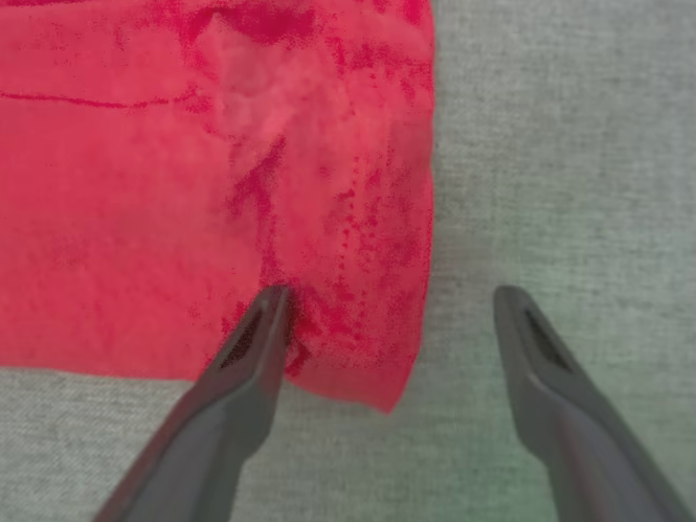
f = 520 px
A straight line from the garment seen at (30, 161) to pixel (440, 261) would be 8.8 cm long.
Looking through the camera, the garment seen at (30, 161) is about 10.9 cm away.
Pixel (210, 268) has a depth from the camera of 10.8 cm.
